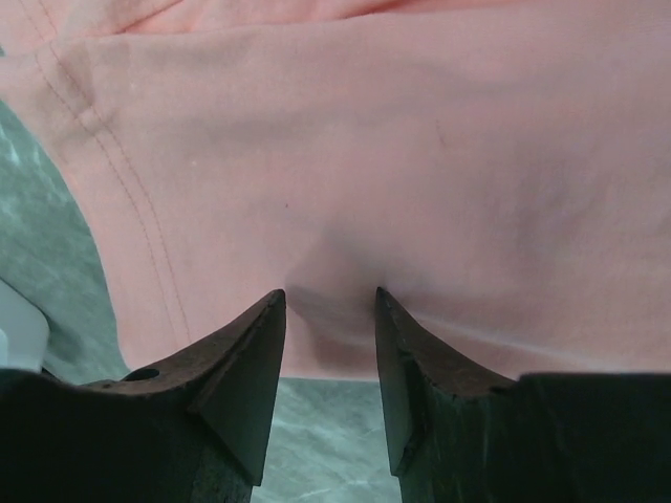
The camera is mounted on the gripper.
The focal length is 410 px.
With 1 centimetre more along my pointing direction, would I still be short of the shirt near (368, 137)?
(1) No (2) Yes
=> 2
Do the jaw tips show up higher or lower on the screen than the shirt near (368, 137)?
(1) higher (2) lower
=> 2
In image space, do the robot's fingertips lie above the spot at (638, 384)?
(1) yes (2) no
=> 1
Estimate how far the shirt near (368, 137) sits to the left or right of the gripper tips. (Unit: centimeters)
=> Right: 1.2 centimetres.
